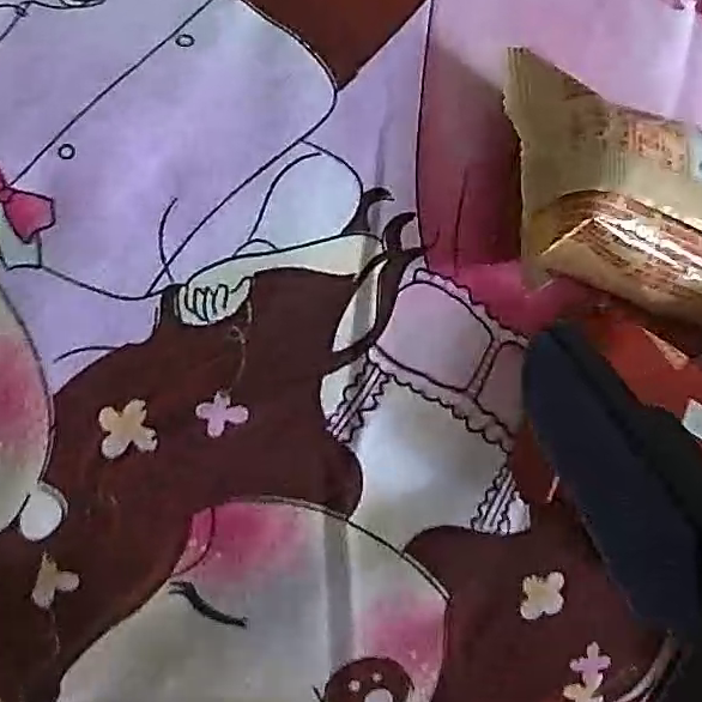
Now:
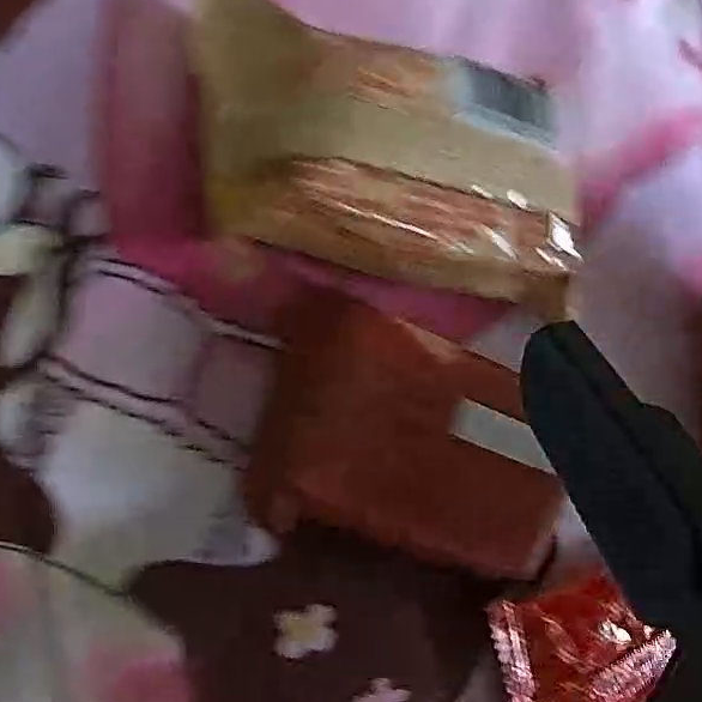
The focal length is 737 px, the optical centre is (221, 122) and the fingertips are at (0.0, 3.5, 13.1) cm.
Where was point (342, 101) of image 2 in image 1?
[620, 152]
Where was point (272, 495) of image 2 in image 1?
[531, 475]
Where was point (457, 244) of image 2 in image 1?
[691, 275]
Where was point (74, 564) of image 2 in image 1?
[368, 525]
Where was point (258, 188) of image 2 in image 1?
[555, 218]
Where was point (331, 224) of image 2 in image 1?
[606, 251]
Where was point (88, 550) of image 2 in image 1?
[382, 513]
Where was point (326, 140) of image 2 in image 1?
[610, 182]
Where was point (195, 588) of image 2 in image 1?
[464, 551]
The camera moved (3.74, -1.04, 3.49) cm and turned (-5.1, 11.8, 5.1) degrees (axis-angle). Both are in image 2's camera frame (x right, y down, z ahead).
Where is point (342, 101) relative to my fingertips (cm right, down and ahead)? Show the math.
Same point in image 1: (620, 152)
Lens distortion: too large to triangulate
Depth by eye: about 13.2 cm
Right of the camera = (x - centre x) * depth / focal length = (342 - 221) * 13.2 / 737 = 2.2 cm
Down from the camera = (y - centre y) * depth / focal length = (101 - 122) * 13.2 / 737 = -0.4 cm
From the fingertips = (right, down, depth) - fingertips = (2.2, -0.4, 13.2) - (0.0, 3.5, 13.1) = (2.2, -3.9, 0.1) cm
Between the fingers? no
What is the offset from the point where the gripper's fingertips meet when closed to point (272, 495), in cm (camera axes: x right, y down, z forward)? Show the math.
Same point in image 1: (531, 475)
Lens distortion: too large to triangulate
Depth by eye: about 11.9 cm
Right of the camera: about 0.9 cm
Down from the camera: about 6.6 cm
From the fingertips = (right, down, depth) - fingertips = (0.9, 6.6, 11.9) - (0.0, 3.5, 13.1) = (0.9, 3.1, -1.2) cm
Between the fingers? no
